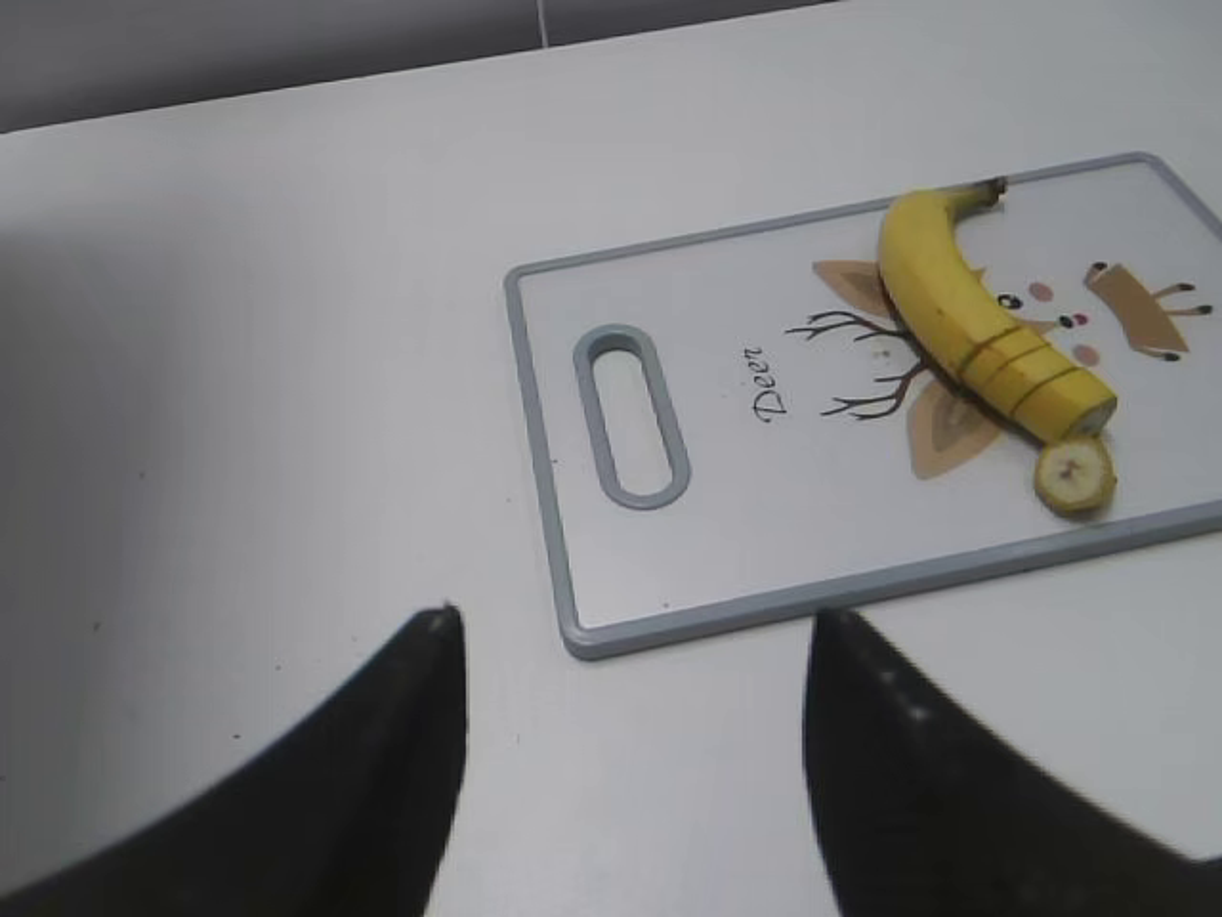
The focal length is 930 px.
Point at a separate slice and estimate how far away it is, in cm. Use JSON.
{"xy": [1079, 476], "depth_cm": 37.3}
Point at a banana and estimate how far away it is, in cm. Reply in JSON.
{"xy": [959, 308], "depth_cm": 40.8}
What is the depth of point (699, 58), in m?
0.615
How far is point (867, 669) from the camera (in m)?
0.099
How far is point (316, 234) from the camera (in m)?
0.520
